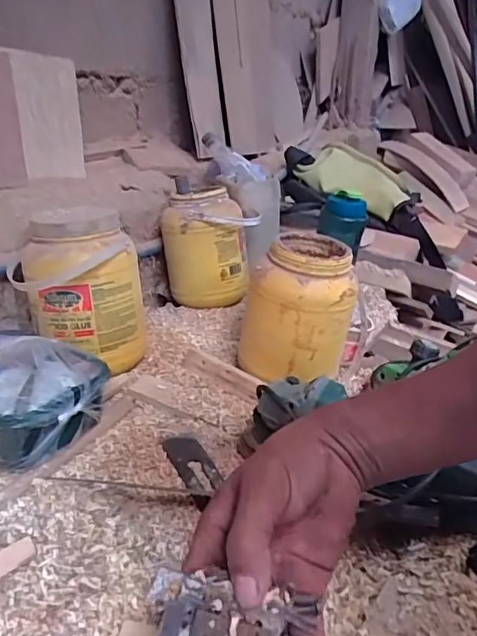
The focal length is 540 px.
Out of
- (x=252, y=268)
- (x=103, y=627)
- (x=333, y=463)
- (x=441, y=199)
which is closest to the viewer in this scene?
(x=333, y=463)

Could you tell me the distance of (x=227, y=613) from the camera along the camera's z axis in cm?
31.1

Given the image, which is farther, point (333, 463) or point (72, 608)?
point (72, 608)

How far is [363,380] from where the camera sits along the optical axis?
2.926 ft

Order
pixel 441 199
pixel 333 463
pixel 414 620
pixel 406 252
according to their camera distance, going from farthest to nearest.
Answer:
pixel 441 199
pixel 406 252
pixel 414 620
pixel 333 463

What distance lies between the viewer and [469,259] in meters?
1.902

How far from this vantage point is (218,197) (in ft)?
3.330

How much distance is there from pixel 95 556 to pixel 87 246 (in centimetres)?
38.4

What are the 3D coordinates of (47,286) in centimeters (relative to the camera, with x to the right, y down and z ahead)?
(-25.0, -4.0, 70.4)

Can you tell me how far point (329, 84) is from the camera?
185.3cm

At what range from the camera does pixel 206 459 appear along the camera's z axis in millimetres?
651

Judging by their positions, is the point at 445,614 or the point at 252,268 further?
the point at 252,268

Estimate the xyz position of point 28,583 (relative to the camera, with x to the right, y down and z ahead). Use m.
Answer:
(-0.180, 0.227, 0.463)

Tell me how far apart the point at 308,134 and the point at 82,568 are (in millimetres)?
1555

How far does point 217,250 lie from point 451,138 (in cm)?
168.0

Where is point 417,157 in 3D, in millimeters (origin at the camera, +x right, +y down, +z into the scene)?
(688, -615, 2076)

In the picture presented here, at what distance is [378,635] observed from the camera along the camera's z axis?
47.0 cm

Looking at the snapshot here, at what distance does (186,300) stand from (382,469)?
72.2 centimetres

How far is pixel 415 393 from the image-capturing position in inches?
14.88

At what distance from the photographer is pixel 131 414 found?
70.7 centimetres

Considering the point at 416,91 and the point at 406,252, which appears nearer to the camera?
the point at 406,252

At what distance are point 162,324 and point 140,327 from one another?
177 mm

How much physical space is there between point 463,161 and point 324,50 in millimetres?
712
